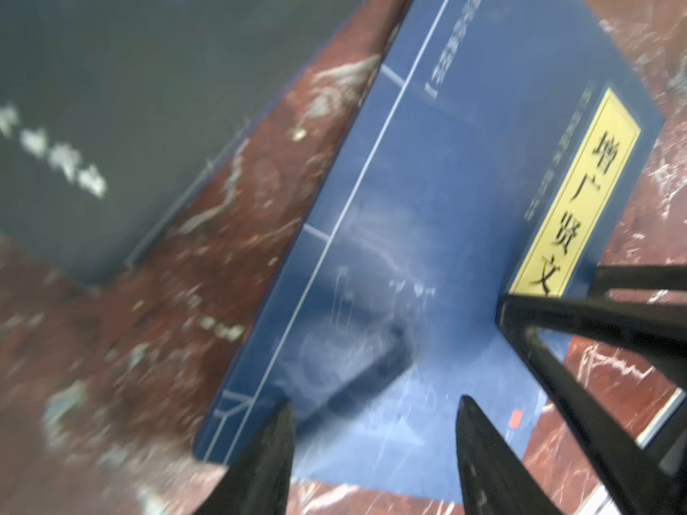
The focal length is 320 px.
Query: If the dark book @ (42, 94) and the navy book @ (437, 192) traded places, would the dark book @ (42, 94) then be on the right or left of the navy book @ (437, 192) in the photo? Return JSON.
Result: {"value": "right"}
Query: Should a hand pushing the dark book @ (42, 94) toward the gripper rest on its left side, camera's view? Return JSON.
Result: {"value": "yes"}
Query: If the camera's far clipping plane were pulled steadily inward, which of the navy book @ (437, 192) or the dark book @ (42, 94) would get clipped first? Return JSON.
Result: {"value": "the navy book"}
